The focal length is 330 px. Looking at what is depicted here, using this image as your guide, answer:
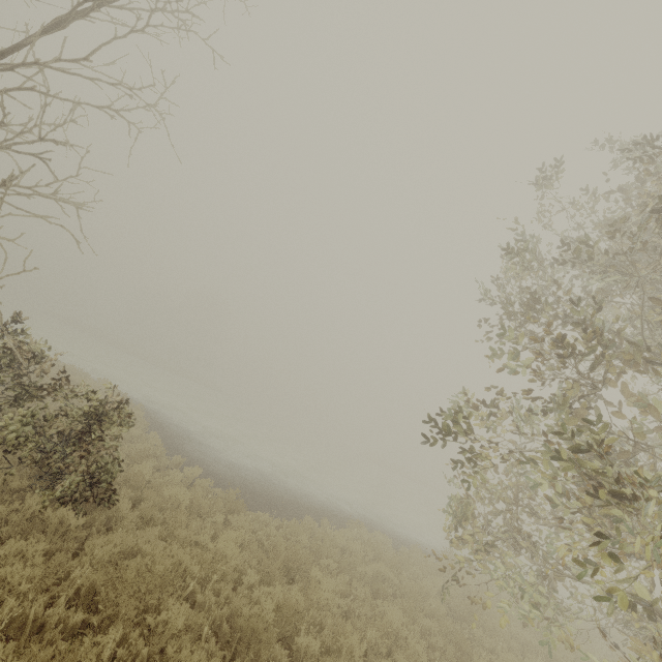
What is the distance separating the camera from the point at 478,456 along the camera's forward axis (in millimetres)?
5469

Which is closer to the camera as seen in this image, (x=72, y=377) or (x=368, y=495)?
(x=72, y=377)

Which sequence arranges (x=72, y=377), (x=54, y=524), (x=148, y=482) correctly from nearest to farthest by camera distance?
(x=54, y=524) < (x=148, y=482) < (x=72, y=377)

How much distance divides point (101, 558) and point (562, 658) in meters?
11.7

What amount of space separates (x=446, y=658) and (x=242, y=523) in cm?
524

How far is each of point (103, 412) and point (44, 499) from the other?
5.64ft

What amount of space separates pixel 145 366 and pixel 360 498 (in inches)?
1377

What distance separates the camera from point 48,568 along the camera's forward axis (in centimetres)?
465

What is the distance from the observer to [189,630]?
4.76m

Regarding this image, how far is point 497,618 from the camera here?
10.1 m

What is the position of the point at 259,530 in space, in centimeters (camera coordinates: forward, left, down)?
(882, 192, 531)

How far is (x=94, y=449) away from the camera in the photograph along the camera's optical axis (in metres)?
6.52

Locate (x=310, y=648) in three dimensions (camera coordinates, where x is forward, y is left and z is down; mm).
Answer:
(5328, 325, 5103)

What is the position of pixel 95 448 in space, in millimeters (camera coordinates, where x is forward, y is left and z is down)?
(6555, 4660, 2325)

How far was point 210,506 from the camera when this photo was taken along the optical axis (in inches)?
343

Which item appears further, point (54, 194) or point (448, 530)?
point (448, 530)

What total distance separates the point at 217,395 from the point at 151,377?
13.7m

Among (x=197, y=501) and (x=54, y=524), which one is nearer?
(x=54, y=524)

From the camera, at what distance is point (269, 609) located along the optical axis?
5738 mm

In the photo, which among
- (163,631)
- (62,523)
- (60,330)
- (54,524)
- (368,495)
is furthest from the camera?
(60,330)

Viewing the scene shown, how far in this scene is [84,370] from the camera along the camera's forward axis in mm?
21938

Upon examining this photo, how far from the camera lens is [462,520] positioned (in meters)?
7.92
